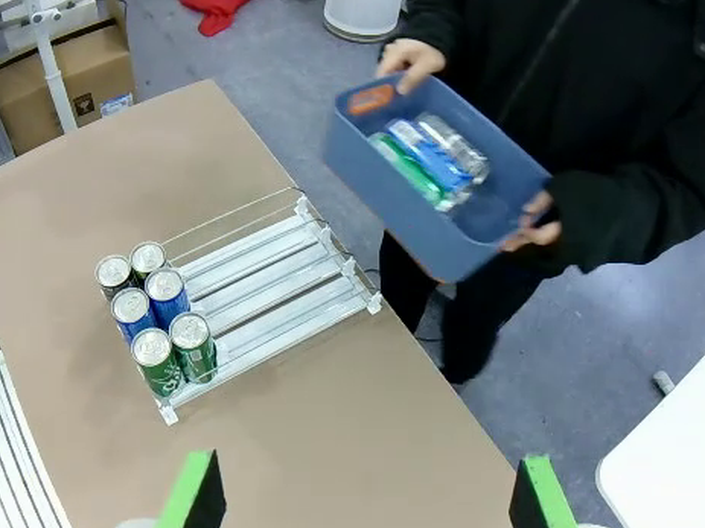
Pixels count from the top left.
What's the range from the camera to the point at (434, 224) (metres)? Roughly is fine. Number only.
Answer: 0.67
When you look at this photo, can you tell me which of the two, the point at (354, 146) or the point at (593, 337), is positioned farther away from the camera that took it?
Answer: point at (593, 337)
How far is the point at (194, 95) from where the picture was taken (metres)? Roughly is fine. Number only.
Answer: 1.12
Guess how far the point at (250, 92) is from the lens. Measure in metres. Roughly is fine. Number only.
Answer: 2.41
Estimate the camera's range to the point at (204, 143). Measure in metres. Roughly is fine. Number only.
Answer: 1.04
what depth is the point at (143, 154) at
Measure in metres. Roughly is fine. Number only.
Answer: 1.01
How far is the point at (204, 143) from the point at (143, 154) (metres)? Roughly is fine. Number only.
Answer: 0.12
